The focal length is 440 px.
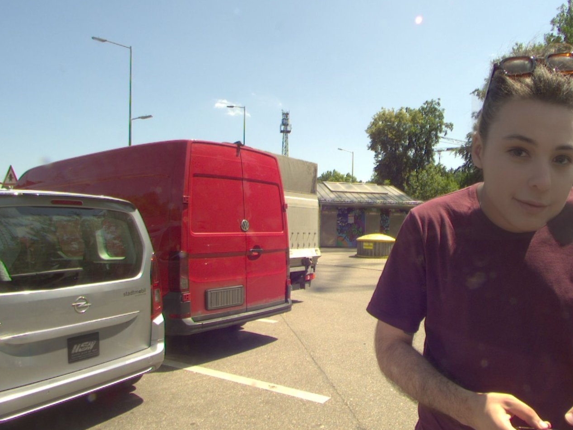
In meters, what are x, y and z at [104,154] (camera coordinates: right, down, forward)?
(-2.53, -0.78, 6.16)

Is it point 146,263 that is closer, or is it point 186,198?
point 146,263

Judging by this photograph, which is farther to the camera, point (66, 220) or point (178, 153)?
point (178, 153)

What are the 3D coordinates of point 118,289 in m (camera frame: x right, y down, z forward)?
(-1.40, 0.58, 3.66)

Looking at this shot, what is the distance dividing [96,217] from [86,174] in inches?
122

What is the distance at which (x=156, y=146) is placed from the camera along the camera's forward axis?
5427mm

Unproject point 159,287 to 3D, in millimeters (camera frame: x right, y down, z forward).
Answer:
(-1220, 646, 4127)

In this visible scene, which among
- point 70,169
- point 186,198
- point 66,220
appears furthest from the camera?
point 70,169

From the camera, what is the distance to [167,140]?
522 centimetres

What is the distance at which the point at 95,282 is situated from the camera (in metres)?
3.51

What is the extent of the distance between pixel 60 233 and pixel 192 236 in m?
1.72

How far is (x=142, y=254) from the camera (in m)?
3.86

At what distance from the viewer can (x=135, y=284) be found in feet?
12.6

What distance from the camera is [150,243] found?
4058 millimetres

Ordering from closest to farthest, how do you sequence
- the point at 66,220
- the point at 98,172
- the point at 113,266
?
the point at 66,220 → the point at 113,266 → the point at 98,172

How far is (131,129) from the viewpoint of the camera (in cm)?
2799

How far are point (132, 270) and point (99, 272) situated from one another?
29 cm

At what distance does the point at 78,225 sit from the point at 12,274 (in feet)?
3.32

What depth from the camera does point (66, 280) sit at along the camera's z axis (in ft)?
10.9

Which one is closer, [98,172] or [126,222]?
[126,222]

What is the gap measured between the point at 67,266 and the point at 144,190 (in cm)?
218

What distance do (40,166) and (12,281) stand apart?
4.82 m

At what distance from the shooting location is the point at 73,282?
3376 mm
